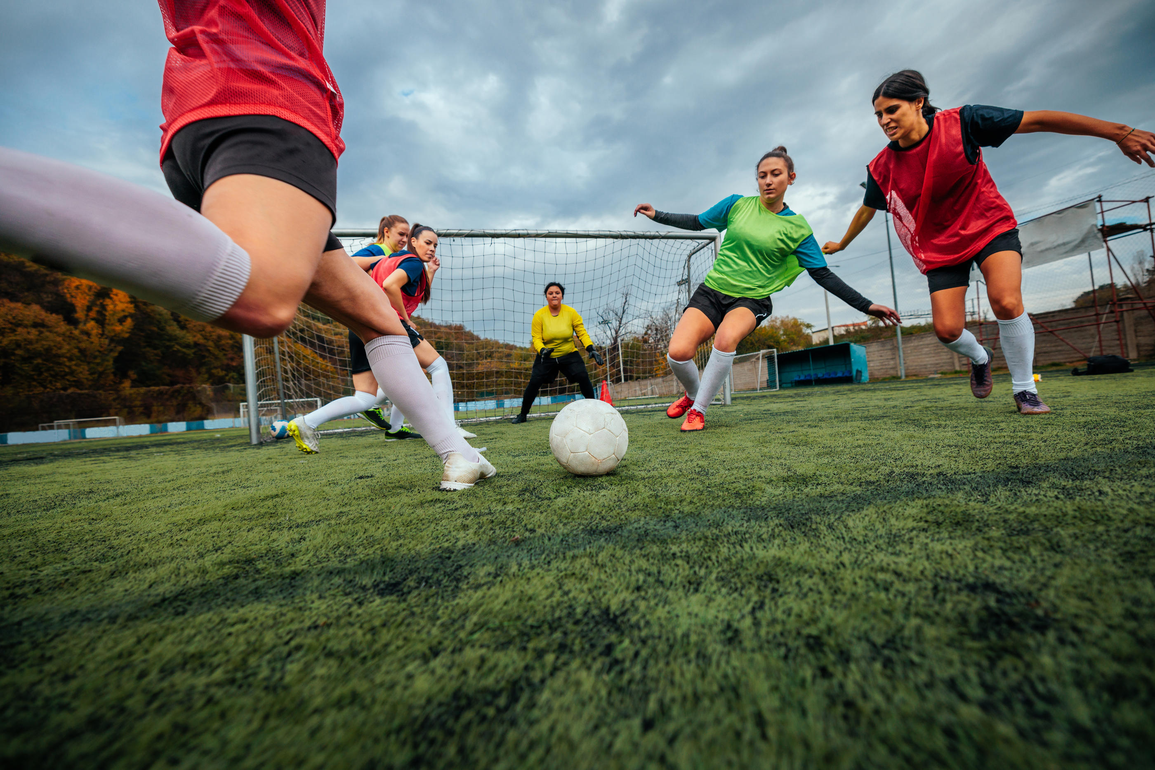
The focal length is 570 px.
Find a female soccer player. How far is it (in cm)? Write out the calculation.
Pixel: (745, 280)
Opposite edges: (676, 417), (791, 160)
Apparent size = √((791 - 676)² + (417 - 160)²) = 282 px
Actual size ≈ 144.0 cm
Distance = focal length · actual size / apparent size = 570 · 144.0 / 282 = 291.1 cm
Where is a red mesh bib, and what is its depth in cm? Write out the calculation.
Pixel: (941, 196)
Opposite edges: (918, 144), (968, 259)
Apparent size = √((968 - 918)² + (259 - 144)²) = 125 px
Actual size ≈ 53.5 cm
Distance = focal length · actual size / apparent size = 570 · 53.5 / 125 = 244.0 cm
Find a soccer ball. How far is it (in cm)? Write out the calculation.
Pixel: (589, 437)
Opposite edges: (550, 430), (628, 444)
Apparent size = √((628 - 550)² + (444 - 430)²) = 79 px
Actual size ≈ 24.5 cm
Distance = focal length · actual size / apparent size = 570 · 24.5 / 79 = 176.8 cm
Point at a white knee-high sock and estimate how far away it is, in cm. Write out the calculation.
Pixel: (415, 395)
Opposite edges: (375, 338), (470, 462)
Apparent size = √((470 - 375)² + (462 - 338)²) = 156 px
Actual size ≈ 44.5 cm
Distance = focal length · actual size / apparent size = 570 · 44.5 / 156 = 162.6 cm
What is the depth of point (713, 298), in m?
2.989
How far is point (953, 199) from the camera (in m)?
2.448
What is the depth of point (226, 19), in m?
1.164
